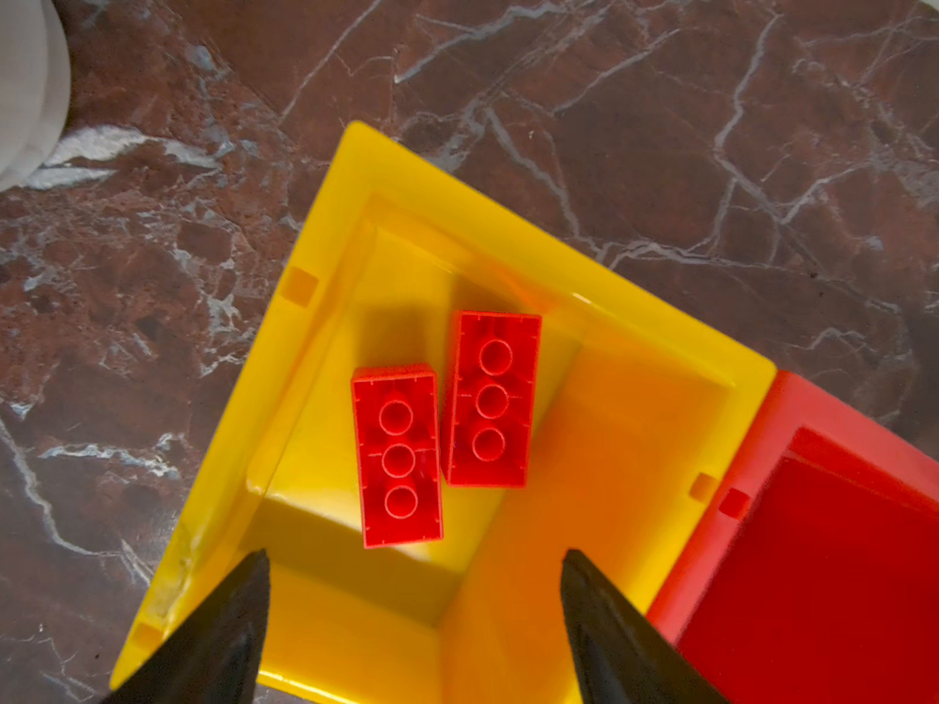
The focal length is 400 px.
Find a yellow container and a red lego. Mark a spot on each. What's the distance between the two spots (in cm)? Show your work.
Yellow container: at (433, 622), depth ~ 18.6 cm
Red lego: at (394, 394), depth ~ 14.9 cm
Offset in the image plane ~ 10.6 cm
Depth offset = 18.6 - 14.9 = 3.7 cm
Total distance = sqrt(offset in the image plane**2 + depth offset**2) = sqrt(10.6**2 + 3.7**2) = 11.2 cm
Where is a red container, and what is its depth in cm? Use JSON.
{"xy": [817, 599], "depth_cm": 16.5}
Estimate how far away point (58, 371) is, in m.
0.159
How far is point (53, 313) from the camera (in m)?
0.156
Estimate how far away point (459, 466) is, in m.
0.156
